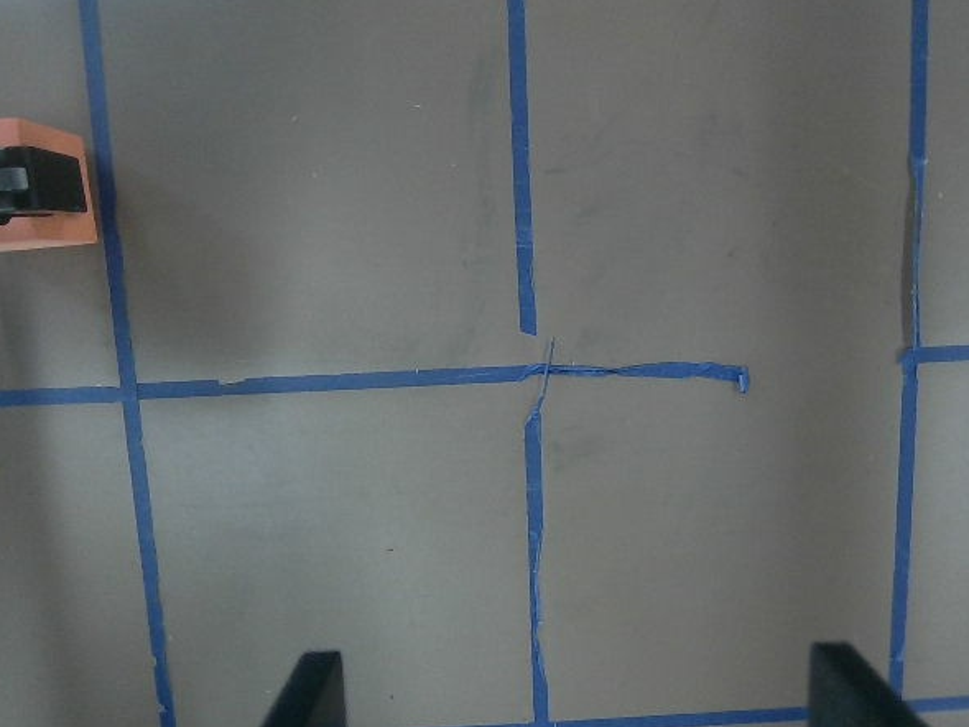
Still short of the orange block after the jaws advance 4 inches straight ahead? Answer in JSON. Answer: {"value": true}
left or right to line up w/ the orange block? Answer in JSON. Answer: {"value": "left"}
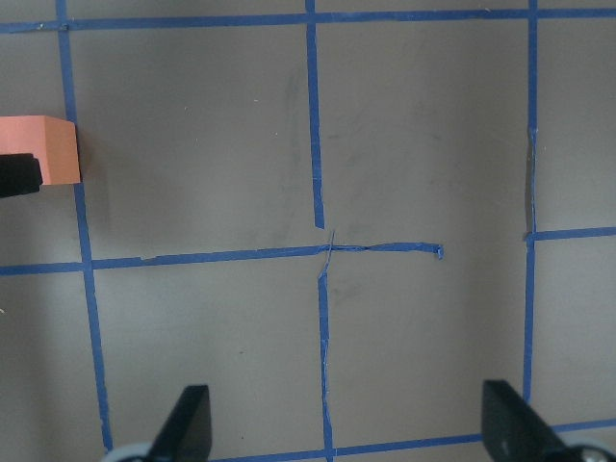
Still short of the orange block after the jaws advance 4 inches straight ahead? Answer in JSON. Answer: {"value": true}
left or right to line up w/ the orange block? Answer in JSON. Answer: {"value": "left"}
